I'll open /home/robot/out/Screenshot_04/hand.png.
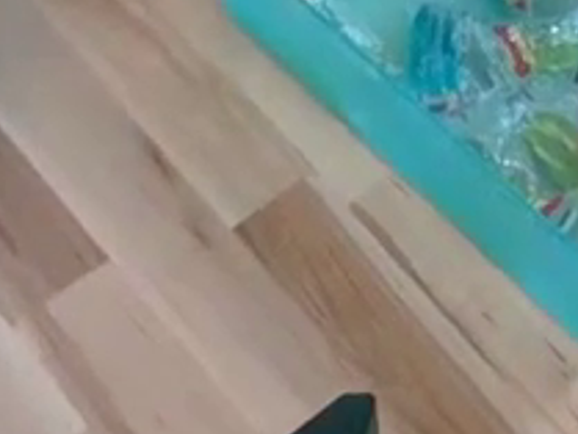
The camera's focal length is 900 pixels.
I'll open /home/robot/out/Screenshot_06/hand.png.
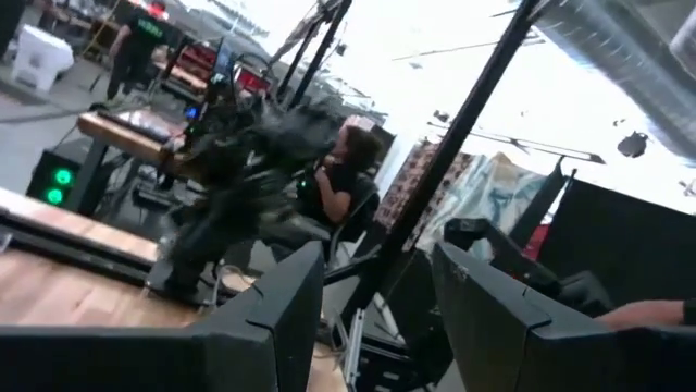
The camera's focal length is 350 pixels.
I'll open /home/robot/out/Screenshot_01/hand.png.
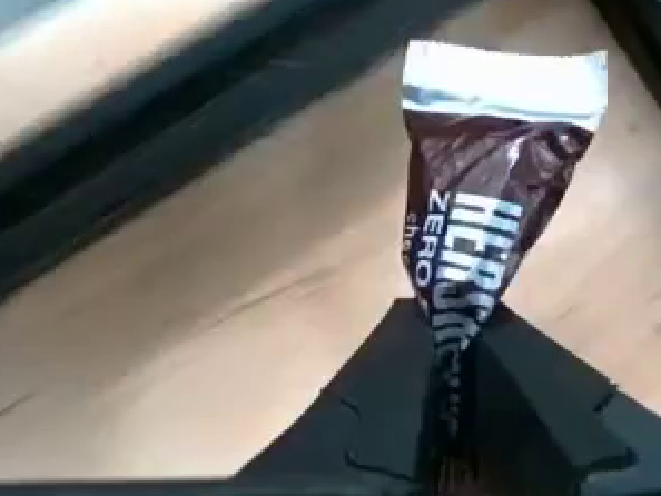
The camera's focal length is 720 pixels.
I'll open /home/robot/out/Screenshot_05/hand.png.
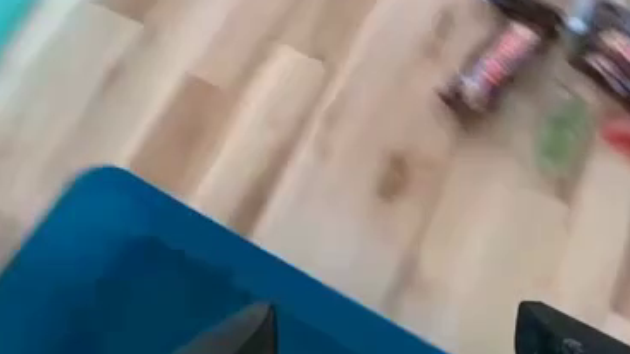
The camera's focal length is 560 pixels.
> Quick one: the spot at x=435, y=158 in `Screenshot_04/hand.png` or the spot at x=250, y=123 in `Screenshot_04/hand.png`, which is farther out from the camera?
The spot at x=250, y=123 in `Screenshot_04/hand.png`.
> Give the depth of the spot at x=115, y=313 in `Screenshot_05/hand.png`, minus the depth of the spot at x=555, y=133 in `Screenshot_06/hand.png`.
-3779 millimeters.
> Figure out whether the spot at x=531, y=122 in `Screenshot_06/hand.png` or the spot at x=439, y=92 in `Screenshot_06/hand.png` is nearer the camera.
The spot at x=531, y=122 in `Screenshot_06/hand.png`.
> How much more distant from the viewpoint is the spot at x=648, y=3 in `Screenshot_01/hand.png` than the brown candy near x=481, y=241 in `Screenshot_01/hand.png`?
46 millimeters.
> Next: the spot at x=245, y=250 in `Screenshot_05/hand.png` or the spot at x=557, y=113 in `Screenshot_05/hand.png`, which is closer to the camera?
The spot at x=245, y=250 in `Screenshot_05/hand.png`.
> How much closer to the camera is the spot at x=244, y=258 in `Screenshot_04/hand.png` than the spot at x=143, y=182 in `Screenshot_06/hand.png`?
2216 millimeters.
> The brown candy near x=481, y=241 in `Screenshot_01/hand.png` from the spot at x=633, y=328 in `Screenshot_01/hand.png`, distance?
80 millimeters.
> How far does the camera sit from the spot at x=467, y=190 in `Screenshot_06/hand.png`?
2991 millimeters.
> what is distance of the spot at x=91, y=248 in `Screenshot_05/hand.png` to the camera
307 millimeters.
